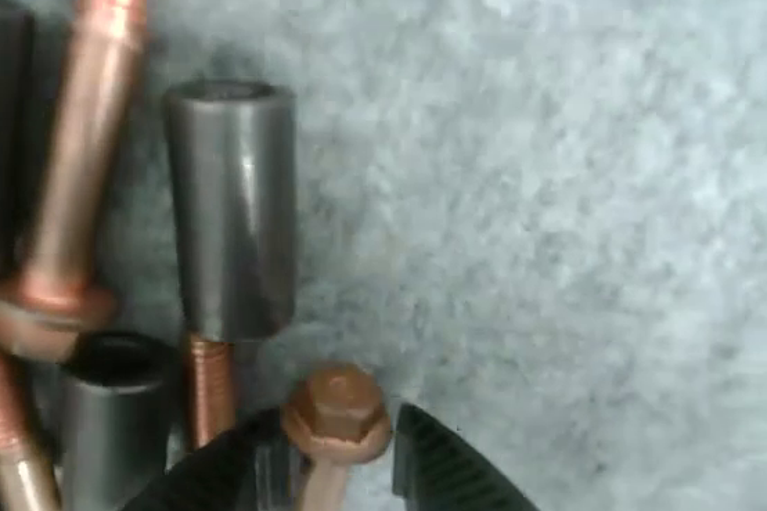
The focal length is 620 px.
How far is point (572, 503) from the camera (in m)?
0.146
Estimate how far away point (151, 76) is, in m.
0.091
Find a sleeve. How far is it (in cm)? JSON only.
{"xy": [233, 208], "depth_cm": 8.5}
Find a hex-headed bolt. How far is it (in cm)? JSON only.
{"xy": [334, 416], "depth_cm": 10.5}
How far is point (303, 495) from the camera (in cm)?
11.8
